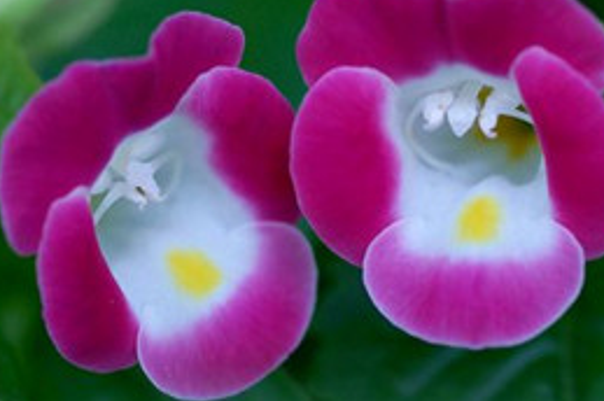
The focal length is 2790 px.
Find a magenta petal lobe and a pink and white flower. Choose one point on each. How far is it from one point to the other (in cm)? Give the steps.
Magenta petal lobe: at (472, 290), depth: about 21.0 cm
Pink and white flower: at (164, 215), depth: about 22.3 cm
Offset across the image: about 2.5 cm
Depth offset = 22.3 - 21.0 = 1.3 cm
Straight-line distance = sqrt(offset across the image^2 + depth offset^2) = sqrt(2.5^2 + 1.3^2) = 2.8 cm
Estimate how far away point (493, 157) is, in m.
0.222
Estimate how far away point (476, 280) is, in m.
0.210
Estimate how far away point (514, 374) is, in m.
0.226
